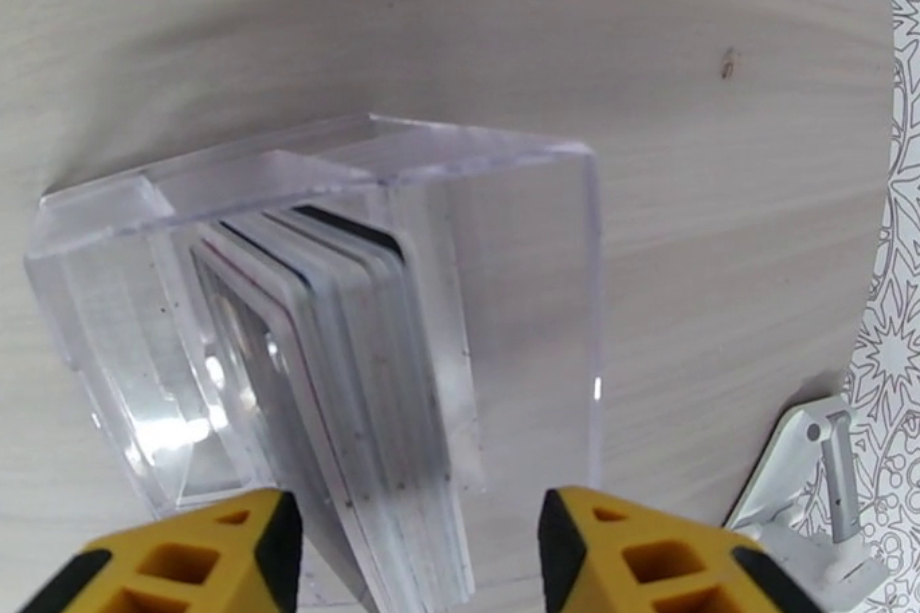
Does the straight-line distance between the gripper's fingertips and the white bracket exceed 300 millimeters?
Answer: No.
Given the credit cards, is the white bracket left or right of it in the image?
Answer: right
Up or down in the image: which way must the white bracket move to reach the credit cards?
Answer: up
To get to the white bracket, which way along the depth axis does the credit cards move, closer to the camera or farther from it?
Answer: farther
